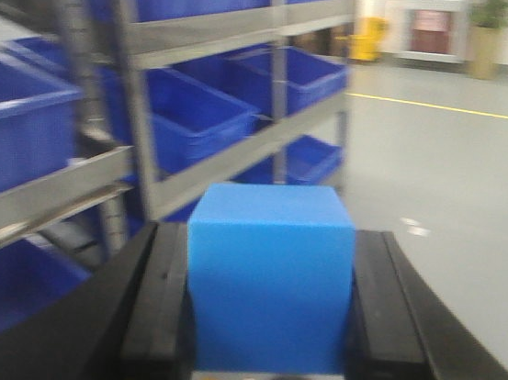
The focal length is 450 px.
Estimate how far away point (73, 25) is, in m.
0.899
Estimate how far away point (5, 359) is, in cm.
6.4
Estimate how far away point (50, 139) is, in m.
0.782
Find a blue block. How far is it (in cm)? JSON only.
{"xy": [270, 248], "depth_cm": 9.3}
